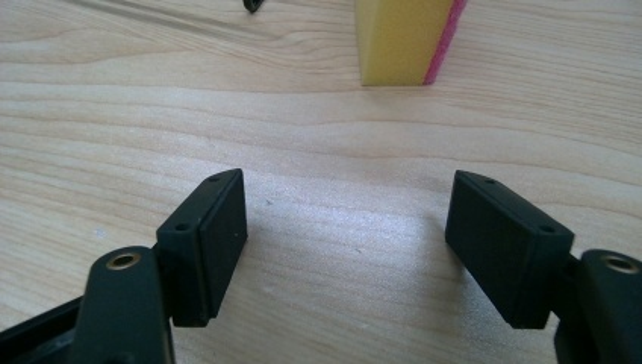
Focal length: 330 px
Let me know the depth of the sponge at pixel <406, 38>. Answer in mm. 116mm
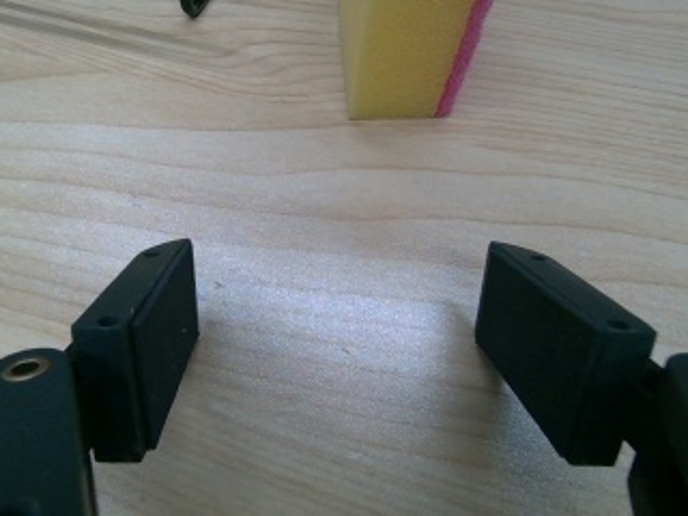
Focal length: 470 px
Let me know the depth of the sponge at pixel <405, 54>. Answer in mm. 119mm
